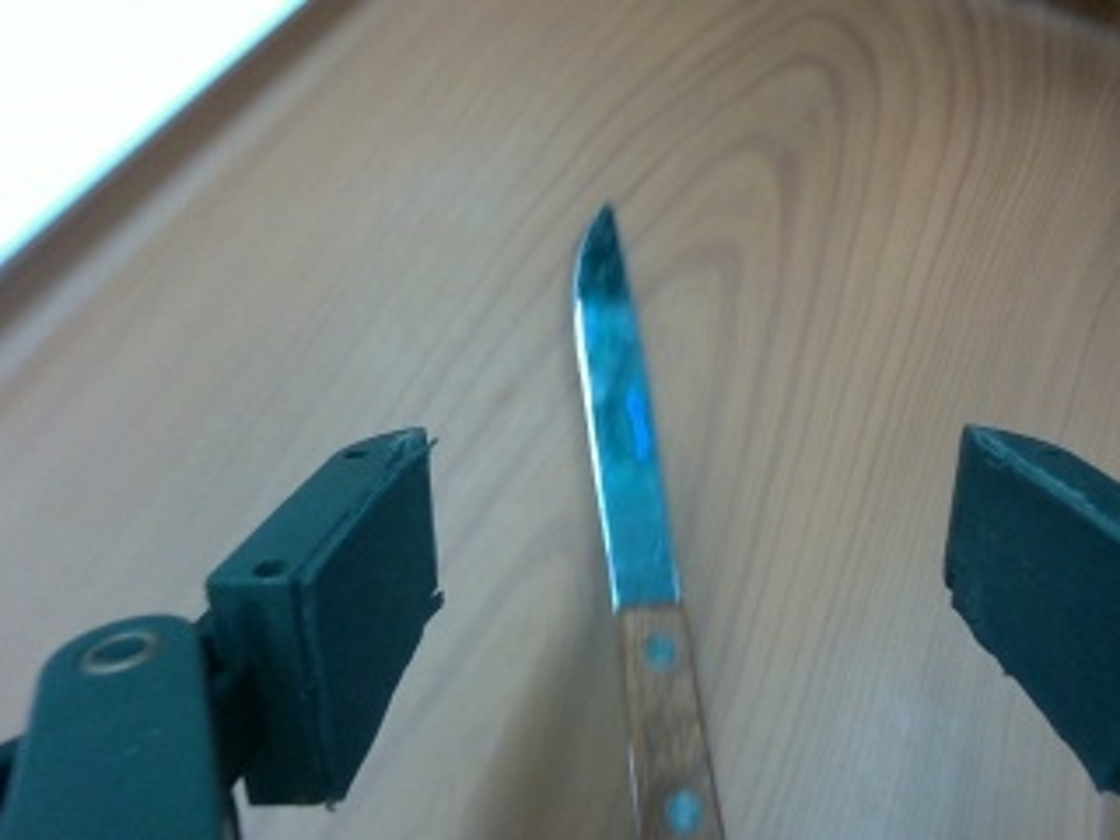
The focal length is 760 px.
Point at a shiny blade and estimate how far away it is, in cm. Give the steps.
Pixel: (610, 355)
Edges: (589, 413), (648, 404)
Apparent size = sqrt((648 - 589)^2 + (413 - 404)^2) = 60 px
True size ≈ 1.4 cm
Distance from the camera = focal length * true size / apparent size = 760 * 1.4 / 60 = 17.7 cm
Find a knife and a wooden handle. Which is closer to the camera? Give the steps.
Knife: at (635, 582), depth ≈ 15.3 cm
Wooden handle: at (677, 803), depth ≈ 13.3 cm
Comparison: 13.3 < 15.3
Closer: wooden handle
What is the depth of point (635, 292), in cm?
19.6
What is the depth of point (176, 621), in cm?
6.6
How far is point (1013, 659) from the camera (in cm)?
9.2
